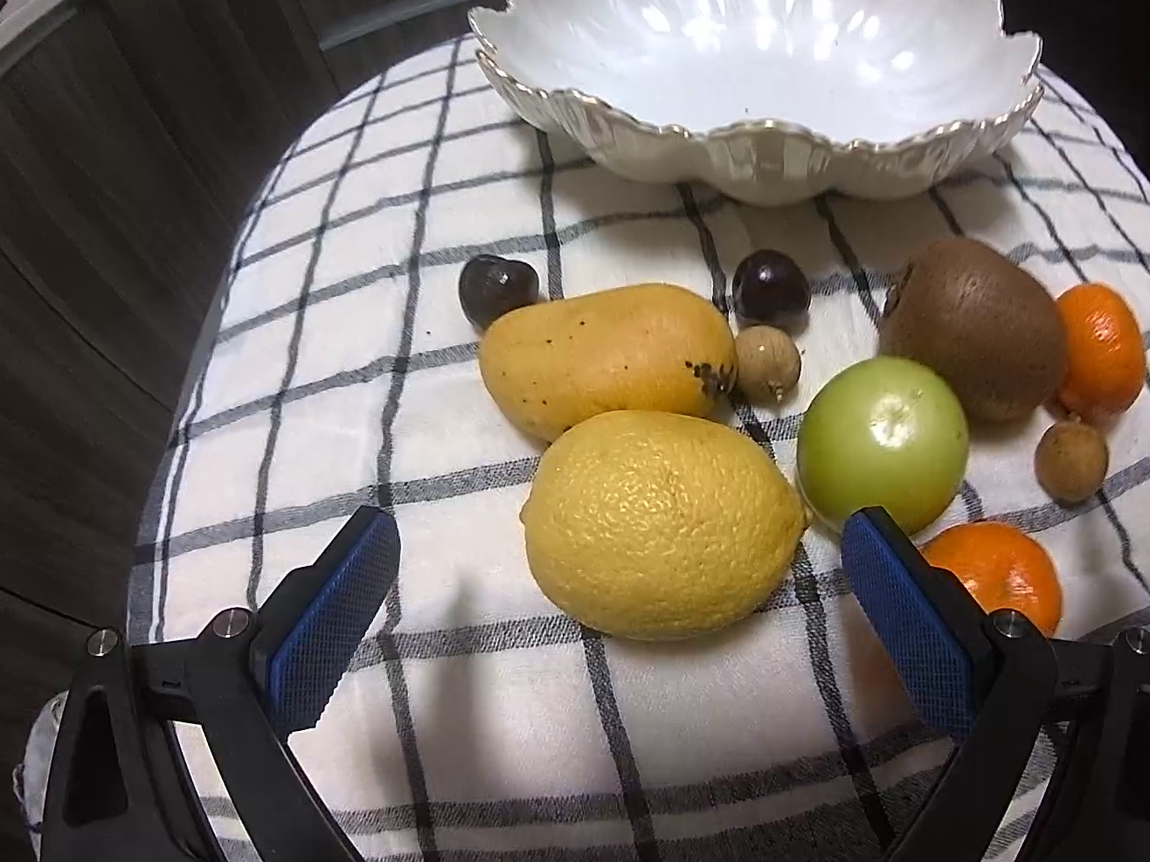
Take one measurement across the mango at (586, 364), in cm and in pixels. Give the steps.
True size: about 7.4 cm
Edges: (483, 382), (735, 340)
Apparent size = sqrt((735 - 483)^2 + (382 - 340)^2) = 255 px
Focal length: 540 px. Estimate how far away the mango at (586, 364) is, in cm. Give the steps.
Distance = focal length * true size / apparent size = 540 * 7.4 / 255 = 15.7 cm
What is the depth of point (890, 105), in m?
0.243
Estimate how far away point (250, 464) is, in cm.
17.4
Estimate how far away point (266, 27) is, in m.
0.611
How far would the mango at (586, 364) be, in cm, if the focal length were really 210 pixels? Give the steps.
Distance = focal length * true size / apparent size = 210 * 7.4 / 255 = 6.1 cm
